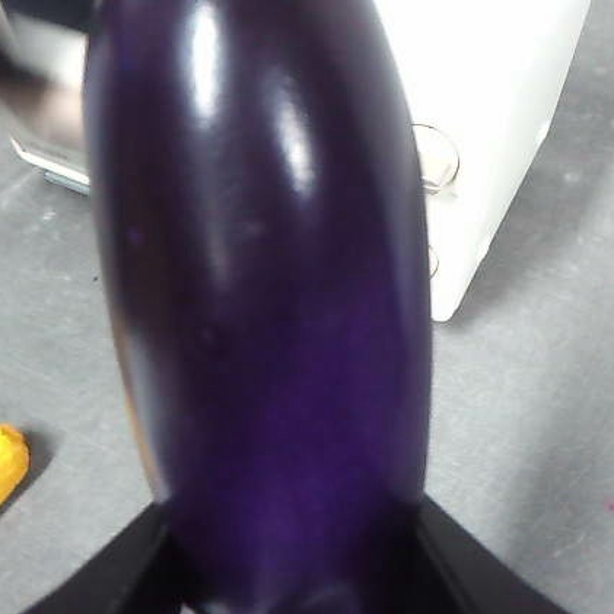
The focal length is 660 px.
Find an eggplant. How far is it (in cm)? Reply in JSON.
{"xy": [264, 323], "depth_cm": 7.4}
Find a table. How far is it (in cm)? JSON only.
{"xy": [598, 439], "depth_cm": 40.2}
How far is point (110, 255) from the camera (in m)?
0.081
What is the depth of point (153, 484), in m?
0.095
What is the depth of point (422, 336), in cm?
8.7
